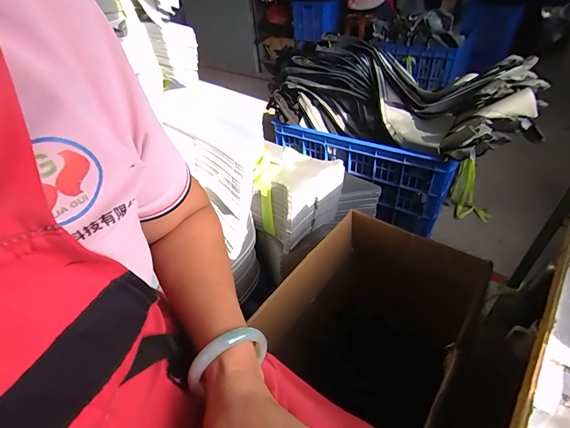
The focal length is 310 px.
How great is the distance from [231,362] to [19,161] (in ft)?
0.606

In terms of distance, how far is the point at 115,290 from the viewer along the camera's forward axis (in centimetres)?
17.5

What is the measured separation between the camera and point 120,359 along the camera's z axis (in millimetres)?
183

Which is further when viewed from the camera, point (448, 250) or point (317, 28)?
point (317, 28)

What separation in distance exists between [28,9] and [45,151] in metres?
0.073

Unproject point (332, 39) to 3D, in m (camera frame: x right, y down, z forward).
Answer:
(0.229, -0.833, 1.483)

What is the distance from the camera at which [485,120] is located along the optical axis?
3.432ft

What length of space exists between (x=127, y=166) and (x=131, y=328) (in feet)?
0.324

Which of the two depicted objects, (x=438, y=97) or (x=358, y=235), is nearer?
(x=358, y=235)

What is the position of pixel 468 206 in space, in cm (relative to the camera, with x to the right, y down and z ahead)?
(91.3, -3.8, 154.6)

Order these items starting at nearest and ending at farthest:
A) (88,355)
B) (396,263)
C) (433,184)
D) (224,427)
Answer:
1. (88,355)
2. (224,427)
3. (396,263)
4. (433,184)

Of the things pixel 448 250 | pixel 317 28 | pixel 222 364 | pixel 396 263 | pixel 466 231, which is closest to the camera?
pixel 222 364

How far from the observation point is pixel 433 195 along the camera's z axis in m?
1.258

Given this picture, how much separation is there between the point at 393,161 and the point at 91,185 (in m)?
1.241

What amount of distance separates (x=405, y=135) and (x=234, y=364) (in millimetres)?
1174

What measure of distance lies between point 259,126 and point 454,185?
106.6 cm

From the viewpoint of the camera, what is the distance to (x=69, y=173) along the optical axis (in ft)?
0.504

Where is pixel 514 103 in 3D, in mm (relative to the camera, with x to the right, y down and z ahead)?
(785, -379, 1062)

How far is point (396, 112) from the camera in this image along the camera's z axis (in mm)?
1277

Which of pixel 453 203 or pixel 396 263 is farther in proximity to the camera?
pixel 453 203

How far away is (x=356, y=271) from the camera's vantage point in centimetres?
99.0

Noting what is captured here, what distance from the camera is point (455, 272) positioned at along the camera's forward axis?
74.1 cm

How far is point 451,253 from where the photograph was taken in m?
0.711
